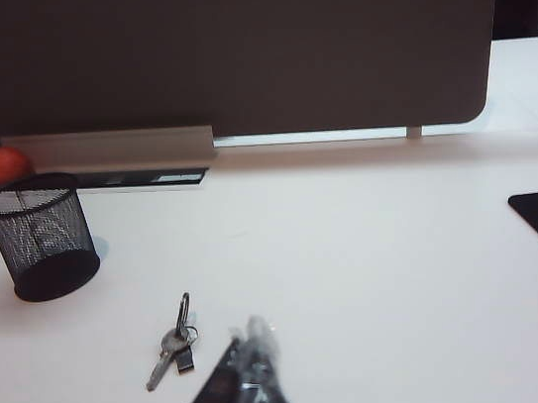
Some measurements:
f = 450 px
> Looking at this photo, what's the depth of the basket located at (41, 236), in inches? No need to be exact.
17in
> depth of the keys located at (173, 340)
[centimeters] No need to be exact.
37cm
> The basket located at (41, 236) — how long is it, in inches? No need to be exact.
5in
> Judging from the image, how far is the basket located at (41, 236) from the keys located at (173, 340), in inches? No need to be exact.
7in
